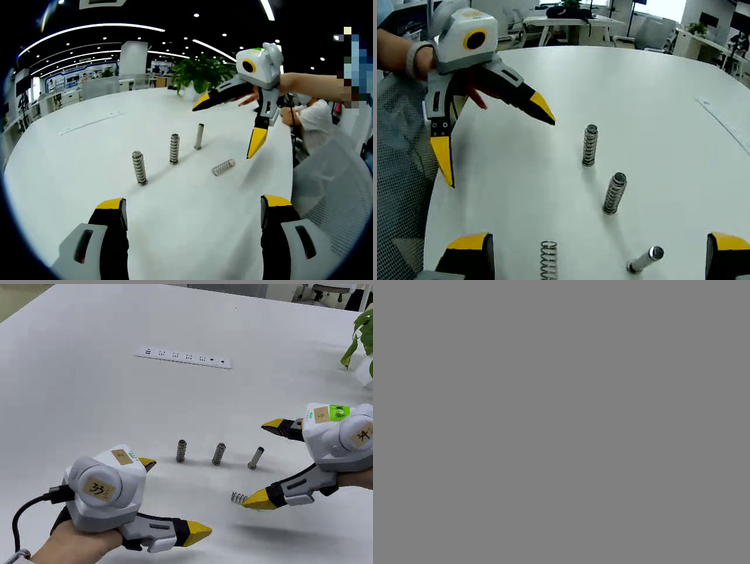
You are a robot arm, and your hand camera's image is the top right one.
**Does the camera see the loose spring located at (x=548, y=265) from a shorter distance than the spot at (x=691, y=97)? (yes/no)**
Yes

**Give me the depth of the spot at (x=594, y=80). (Unit: centimetres) No need to be exact.**
46

**How far does the camera sit from the spot at (x=544, y=178)? (Unit: centimetres) No need to be exact.**
24

**Am I right that the spot at (x=542, y=157) is closer to the camera than the spot at (x=638, y=249), or not? (yes/no)**
No

**What is the Euclidean distance between the spot at (x=542, y=157) and the loose spring located at (x=548, y=265)? (Unit: centimetres) No need to be exact.**
14

